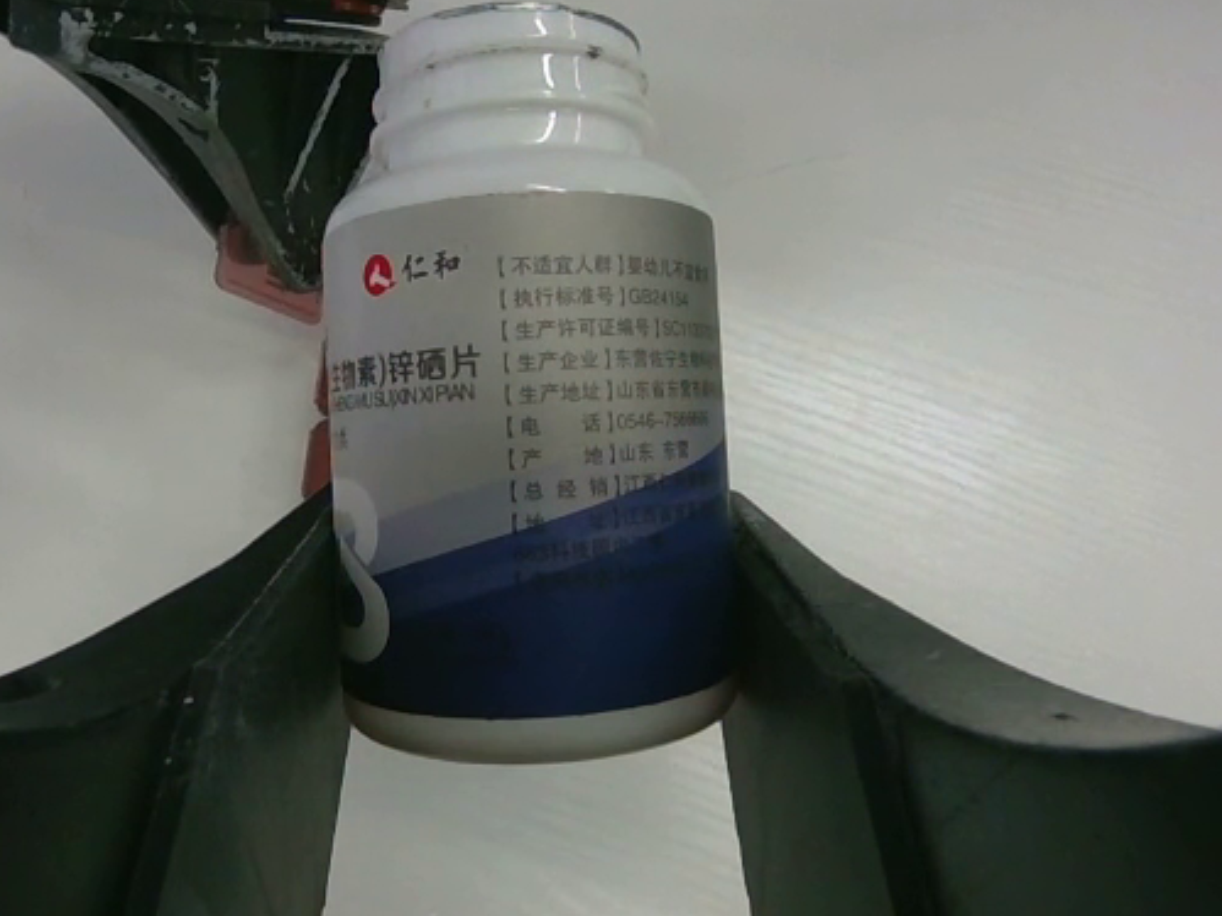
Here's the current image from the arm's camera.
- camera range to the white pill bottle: 10 centimetres
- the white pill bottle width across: 5 centimetres
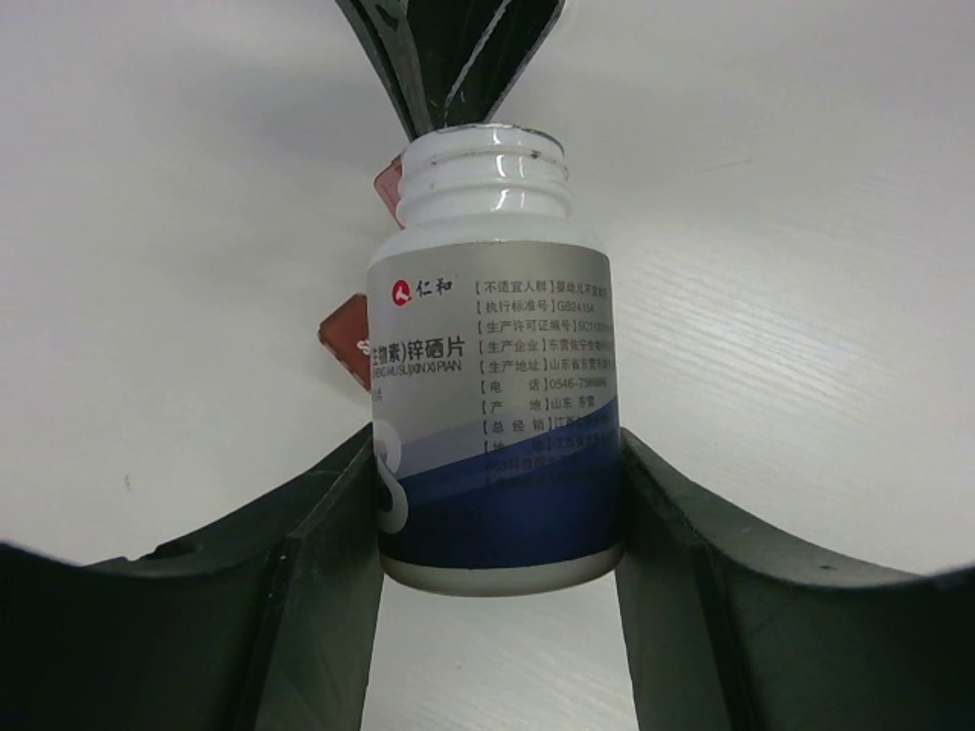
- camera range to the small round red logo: 11 centimetres
